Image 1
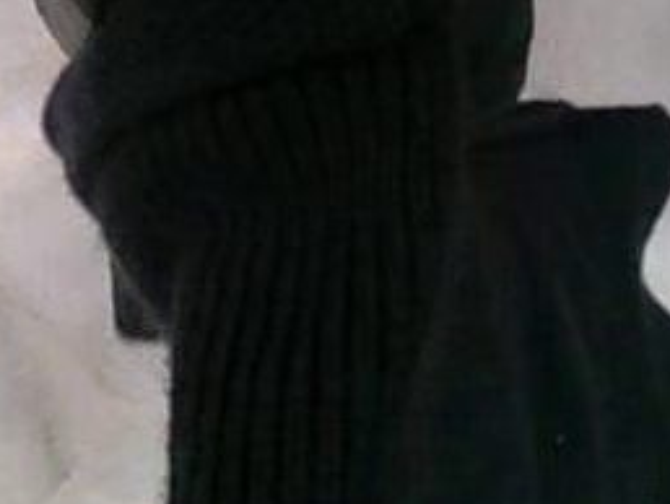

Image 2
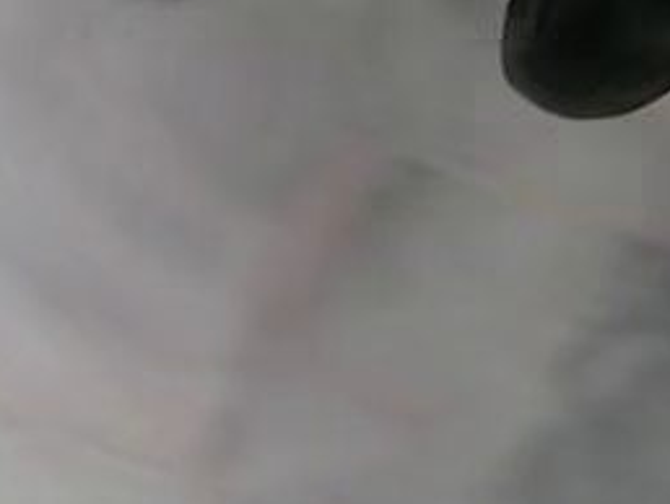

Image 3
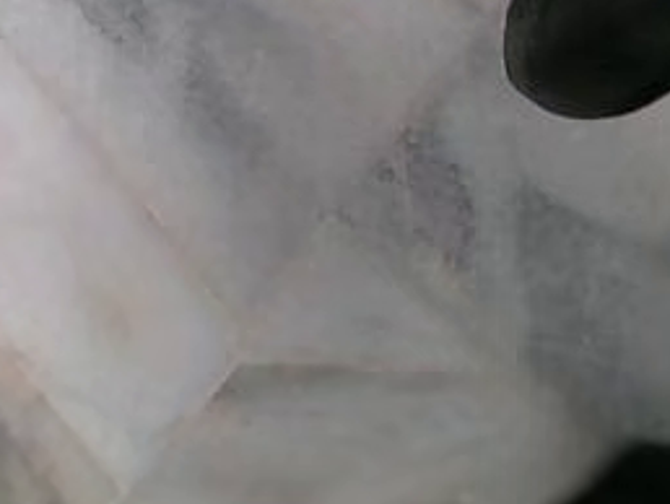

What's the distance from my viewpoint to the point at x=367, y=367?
0.637 metres
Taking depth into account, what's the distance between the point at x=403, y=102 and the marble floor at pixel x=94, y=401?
0.255 metres
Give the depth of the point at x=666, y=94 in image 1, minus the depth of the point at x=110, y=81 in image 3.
0.161 metres
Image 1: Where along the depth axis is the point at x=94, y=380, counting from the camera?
0.713 metres
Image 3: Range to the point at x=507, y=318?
0.647 metres
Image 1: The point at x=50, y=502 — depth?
0.697 metres
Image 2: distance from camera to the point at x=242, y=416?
0.631 metres
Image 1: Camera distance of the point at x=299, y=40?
0.057 metres
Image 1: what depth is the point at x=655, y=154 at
0.206 metres
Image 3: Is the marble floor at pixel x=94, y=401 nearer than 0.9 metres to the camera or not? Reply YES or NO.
YES
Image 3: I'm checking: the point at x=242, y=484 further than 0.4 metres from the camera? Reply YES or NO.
YES
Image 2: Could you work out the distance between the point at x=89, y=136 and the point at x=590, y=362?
0.362 metres
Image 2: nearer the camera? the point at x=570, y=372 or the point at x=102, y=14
the point at x=102, y=14
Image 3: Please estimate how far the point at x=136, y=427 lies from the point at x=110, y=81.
0.207 metres
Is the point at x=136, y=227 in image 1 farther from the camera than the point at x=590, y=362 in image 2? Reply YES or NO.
NO
